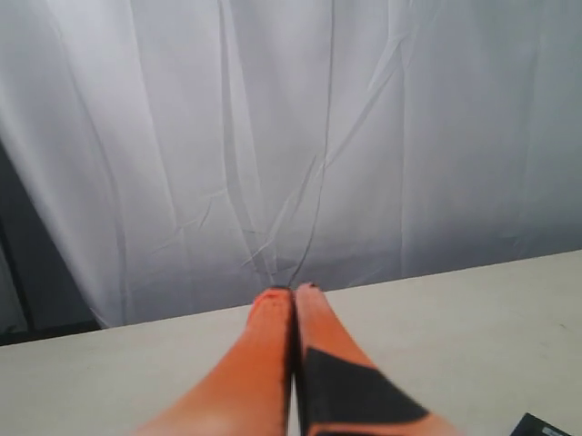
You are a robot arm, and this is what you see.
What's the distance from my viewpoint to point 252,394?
6.9 centimetres.
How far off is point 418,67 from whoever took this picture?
73.3 centimetres.
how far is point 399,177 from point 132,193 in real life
46.0 centimetres.
